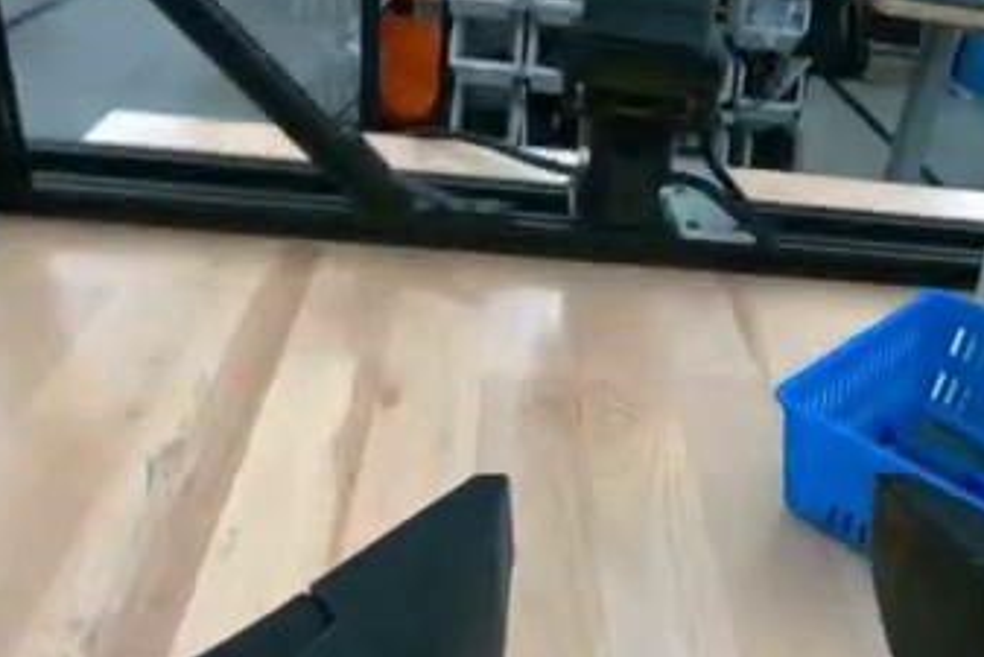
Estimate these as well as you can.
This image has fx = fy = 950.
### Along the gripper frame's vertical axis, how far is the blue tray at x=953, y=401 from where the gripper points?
down 0.131 m

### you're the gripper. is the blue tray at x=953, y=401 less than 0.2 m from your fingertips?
no

